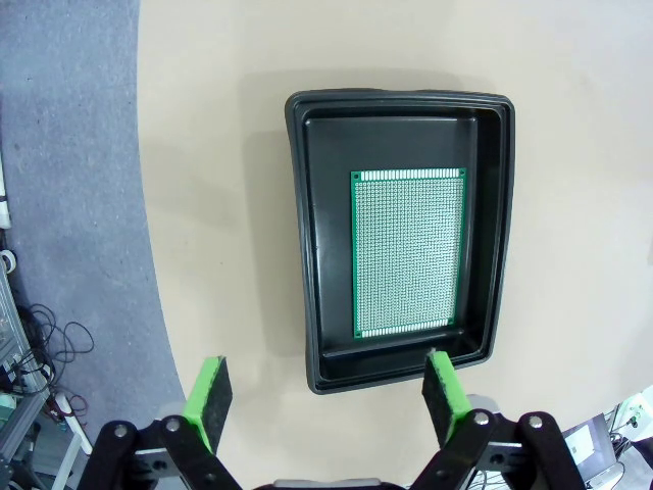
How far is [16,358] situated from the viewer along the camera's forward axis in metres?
0.93

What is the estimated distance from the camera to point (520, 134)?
0.23 metres

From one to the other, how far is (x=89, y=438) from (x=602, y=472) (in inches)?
74.88

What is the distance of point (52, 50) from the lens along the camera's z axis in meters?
0.78

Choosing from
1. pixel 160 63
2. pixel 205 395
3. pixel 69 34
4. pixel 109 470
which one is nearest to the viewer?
pixel 109 470

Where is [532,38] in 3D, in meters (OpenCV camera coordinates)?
(0.151, -0.155, 0.207)

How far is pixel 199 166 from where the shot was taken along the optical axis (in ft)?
0.68

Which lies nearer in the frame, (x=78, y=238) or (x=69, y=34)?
(x=69, y=34)

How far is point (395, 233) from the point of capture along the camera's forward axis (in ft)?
0.78

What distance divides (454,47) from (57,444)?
7.007ft

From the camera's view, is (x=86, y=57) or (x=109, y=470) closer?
(x=109, y=470)

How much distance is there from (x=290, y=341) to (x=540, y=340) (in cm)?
23.4

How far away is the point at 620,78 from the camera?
8.88 inches

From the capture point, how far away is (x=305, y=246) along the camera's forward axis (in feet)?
0.66

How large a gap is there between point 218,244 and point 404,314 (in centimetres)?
13.9

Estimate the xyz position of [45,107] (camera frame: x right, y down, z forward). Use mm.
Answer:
(-874, -443, 839)

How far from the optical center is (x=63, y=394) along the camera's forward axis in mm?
1190

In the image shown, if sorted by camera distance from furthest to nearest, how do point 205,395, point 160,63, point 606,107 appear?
point 606,107, point 160,63, point 205,395

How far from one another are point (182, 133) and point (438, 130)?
0.16m

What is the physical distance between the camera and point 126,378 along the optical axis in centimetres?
121.3

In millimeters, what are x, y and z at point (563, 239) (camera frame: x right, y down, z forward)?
(202, -9, 267)

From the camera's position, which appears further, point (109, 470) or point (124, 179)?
point (124, 179)

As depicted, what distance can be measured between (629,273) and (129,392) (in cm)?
155.2
